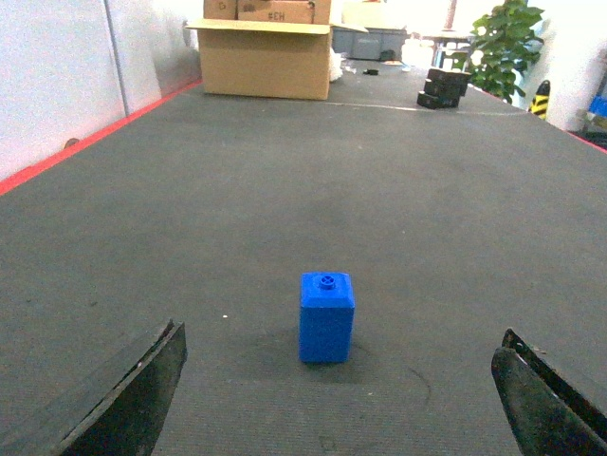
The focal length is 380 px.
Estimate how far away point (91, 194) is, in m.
0.64
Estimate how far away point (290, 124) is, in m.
1.08
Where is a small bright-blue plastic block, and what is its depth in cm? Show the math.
Position in the image: (327, 318)
Edges: (300, 317), (354, 317)
Apparent span = 354 - 300 = 54 px
Actual span ~ 4.5 cm
Distance = focal length * actual span / apparent span = 380 * 4.5 / 54 = 31.7 cm
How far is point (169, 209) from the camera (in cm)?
60.3
